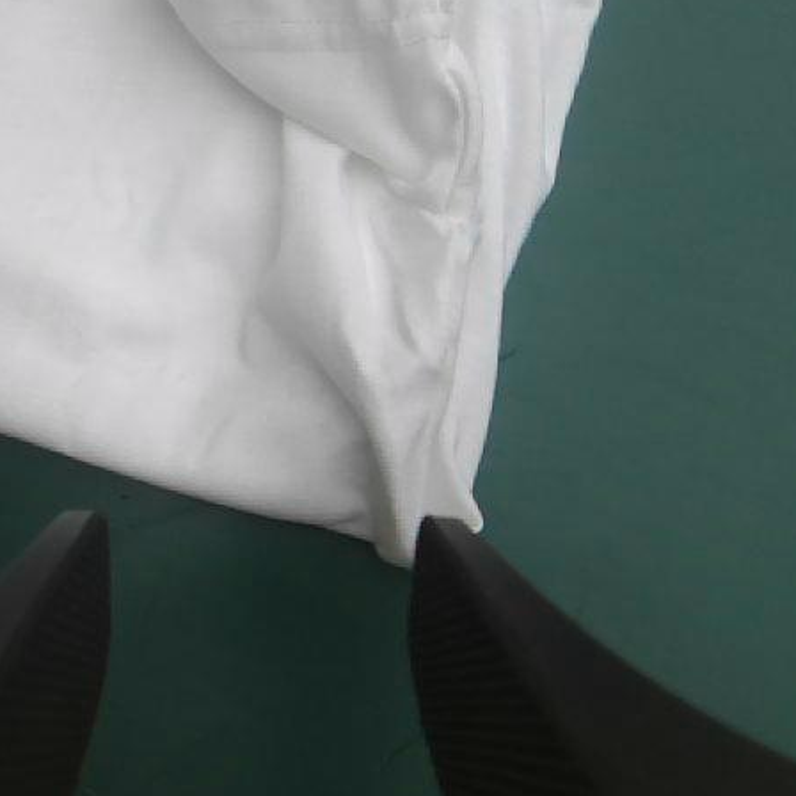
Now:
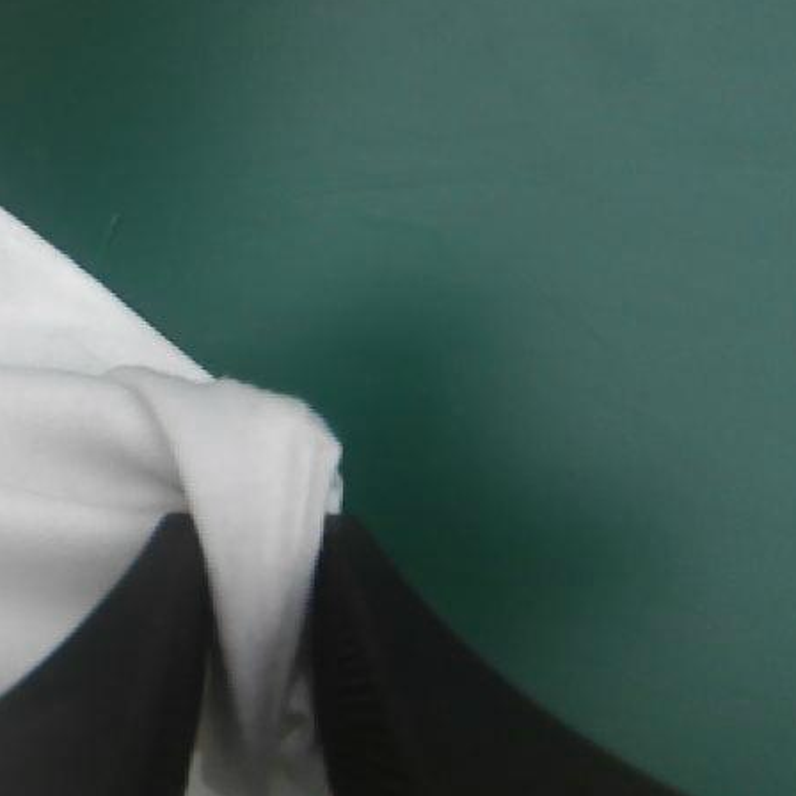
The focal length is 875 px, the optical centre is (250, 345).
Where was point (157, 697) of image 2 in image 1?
on the gripper
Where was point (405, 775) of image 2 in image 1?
on the gripper
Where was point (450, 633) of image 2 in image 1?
on the gripper
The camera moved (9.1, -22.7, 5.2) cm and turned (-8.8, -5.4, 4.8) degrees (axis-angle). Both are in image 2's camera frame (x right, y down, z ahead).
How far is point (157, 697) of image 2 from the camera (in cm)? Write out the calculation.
Match in image 1: it moves with the camera, so can't triangulate
Estimated depth ≈ 7.7 cm
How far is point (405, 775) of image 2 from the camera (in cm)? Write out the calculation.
Match in image 1: it moves with the camera, so can't triangulate
Estimated depth ≈ 6.4 cm
